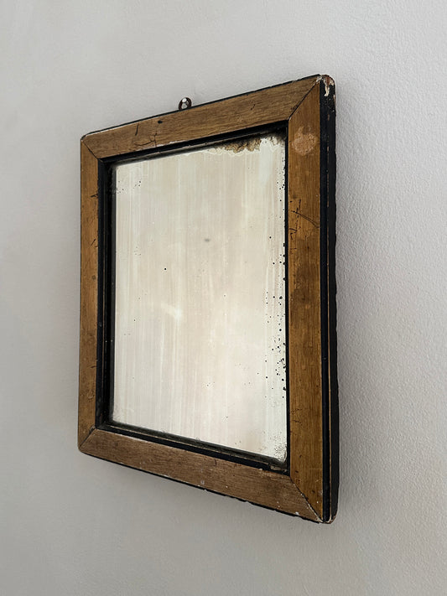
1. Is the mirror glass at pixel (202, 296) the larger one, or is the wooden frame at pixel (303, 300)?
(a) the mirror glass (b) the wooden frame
b
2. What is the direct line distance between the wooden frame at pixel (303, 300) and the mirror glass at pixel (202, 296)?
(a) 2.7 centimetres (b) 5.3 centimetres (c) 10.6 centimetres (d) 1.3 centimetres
c
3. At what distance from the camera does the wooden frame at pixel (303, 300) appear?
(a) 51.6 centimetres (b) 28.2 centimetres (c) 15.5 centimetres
a
